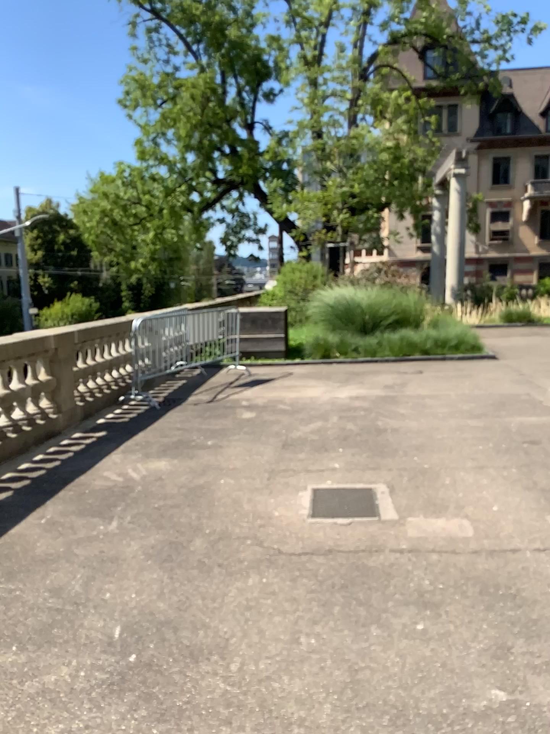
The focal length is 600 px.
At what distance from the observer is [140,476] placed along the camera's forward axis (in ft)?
15.6

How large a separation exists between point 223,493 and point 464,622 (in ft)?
6.80

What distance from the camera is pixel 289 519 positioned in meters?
3.74

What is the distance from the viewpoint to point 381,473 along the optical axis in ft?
14.5

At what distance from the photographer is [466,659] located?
7.56 feet

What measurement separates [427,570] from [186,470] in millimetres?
2336

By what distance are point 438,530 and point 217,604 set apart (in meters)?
1.36

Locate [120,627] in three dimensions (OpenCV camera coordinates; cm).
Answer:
(-68, 119, 266)

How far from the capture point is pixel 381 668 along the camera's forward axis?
7.50ft

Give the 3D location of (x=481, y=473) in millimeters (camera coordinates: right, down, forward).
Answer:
(1463, 804, 4234)

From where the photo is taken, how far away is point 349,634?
2.52 meters

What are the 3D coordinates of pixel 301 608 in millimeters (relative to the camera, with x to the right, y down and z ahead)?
(123, 1136, 2742)

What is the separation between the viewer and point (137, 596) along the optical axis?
2.92 metres

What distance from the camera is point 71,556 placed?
3402 mm

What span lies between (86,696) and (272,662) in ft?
2.31

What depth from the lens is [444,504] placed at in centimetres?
376
